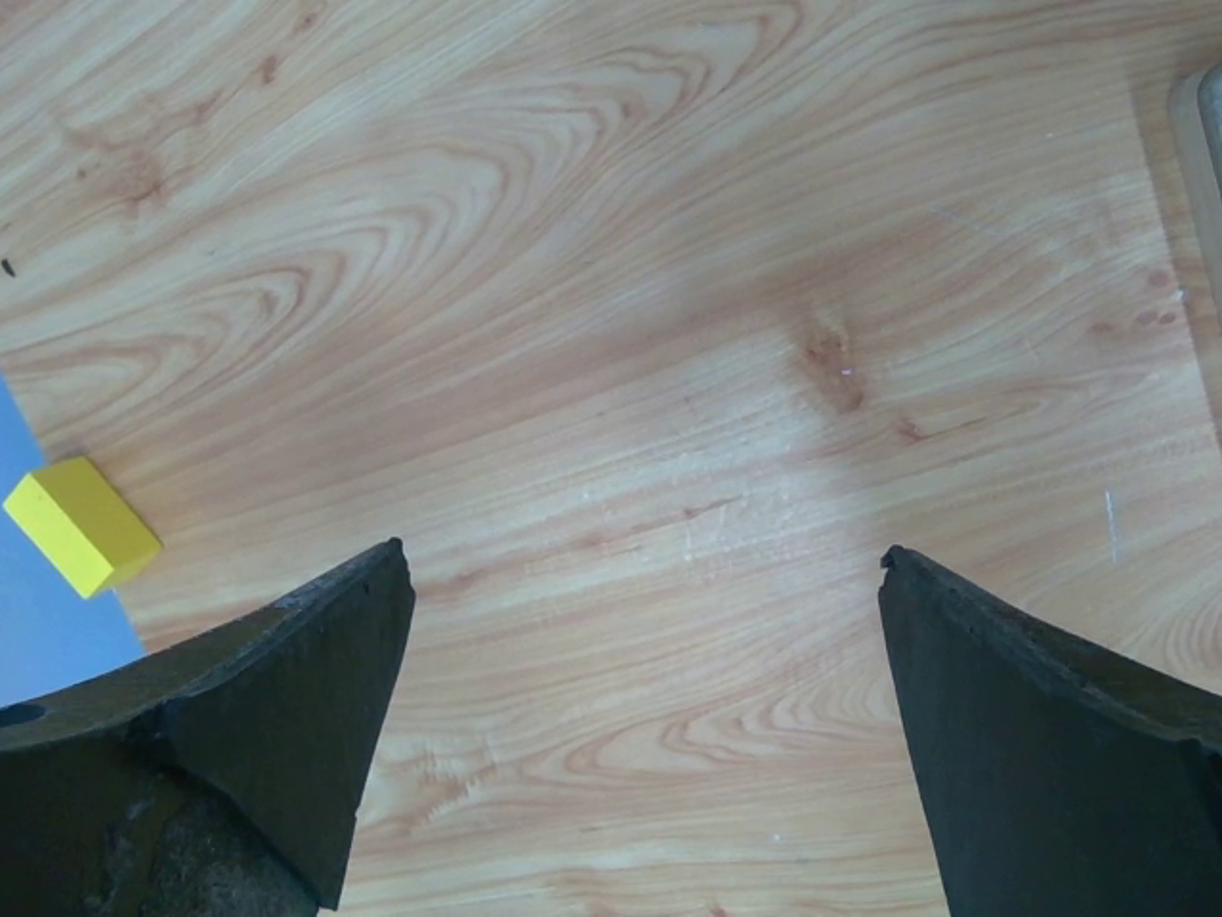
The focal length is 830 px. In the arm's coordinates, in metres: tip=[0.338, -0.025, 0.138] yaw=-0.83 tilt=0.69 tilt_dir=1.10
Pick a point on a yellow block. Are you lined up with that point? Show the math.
Yellow block: at (67, 507)
Where the gripper would land if it went straight down: (753, 427)
Error right in the picture: about -0.264 m
Error up in the picture: about -0.044 m
Picture right, in the arm's axes = (cos(yaw), sin(yaw)) = (cos(-0.83), sin(-0.83)) = (0.675, -0.738)
Picture up, in the arm's axes = (-sin(yaw), cos(yaw)) = (0.738, 0.675)
Move = error right * picture right + error up * picture up = -0.264 * (0.675, -0.738) + (-0.044) * (0.738, 0.675) = (-0.211, 0.165) m
New position = tip + move = (0.338, -0.025) + (-0.211, 0.165) = (0.127, 0.140) m
Distance to move = sqrt((-0.211)^2 + 0.165^2) = 0.268 m
Lined up (within 0.02 m)? 0.268 >= 0.02, so no
